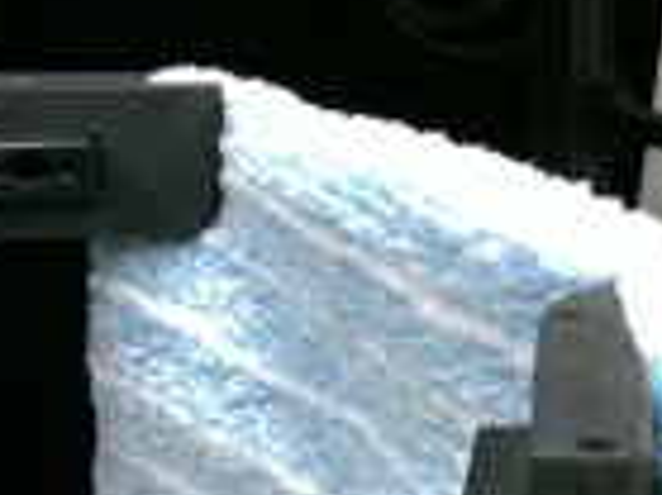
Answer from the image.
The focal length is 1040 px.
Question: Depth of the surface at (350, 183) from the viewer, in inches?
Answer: roughly 6.1in

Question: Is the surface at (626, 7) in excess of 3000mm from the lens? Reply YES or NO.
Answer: NO

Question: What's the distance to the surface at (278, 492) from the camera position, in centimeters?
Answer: roughly 17.6cm

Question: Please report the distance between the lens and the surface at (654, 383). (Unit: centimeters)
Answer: roughly 9.0cm

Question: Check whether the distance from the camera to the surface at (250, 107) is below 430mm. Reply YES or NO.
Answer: YES

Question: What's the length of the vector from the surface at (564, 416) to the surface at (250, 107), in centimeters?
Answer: roughly 10.8cm

